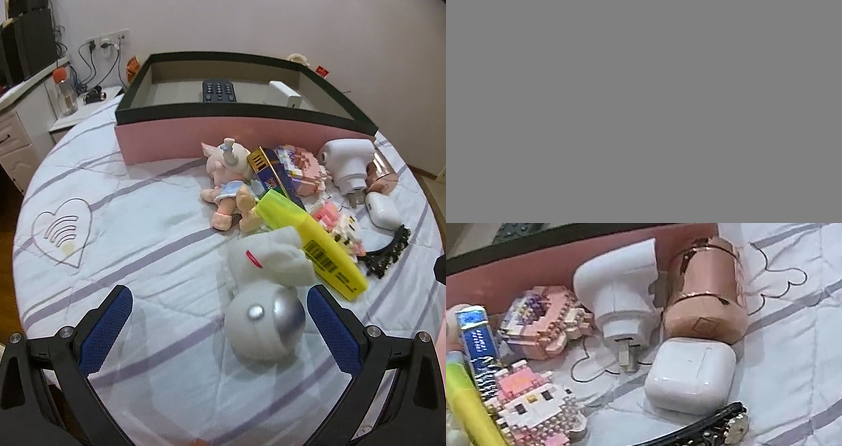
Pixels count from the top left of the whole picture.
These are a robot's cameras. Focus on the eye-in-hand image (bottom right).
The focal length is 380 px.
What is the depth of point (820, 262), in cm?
23.1
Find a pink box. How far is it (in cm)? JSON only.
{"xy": [551, 261], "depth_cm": 23.5}
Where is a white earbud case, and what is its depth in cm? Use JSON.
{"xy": [692, 375], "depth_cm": 18.6}
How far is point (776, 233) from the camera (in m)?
0.25
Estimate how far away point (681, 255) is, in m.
0.21
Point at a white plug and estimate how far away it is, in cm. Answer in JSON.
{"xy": [618, 292], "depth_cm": 20.5}
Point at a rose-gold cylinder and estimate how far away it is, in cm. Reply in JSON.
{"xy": [707, 295], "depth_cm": 19.0}
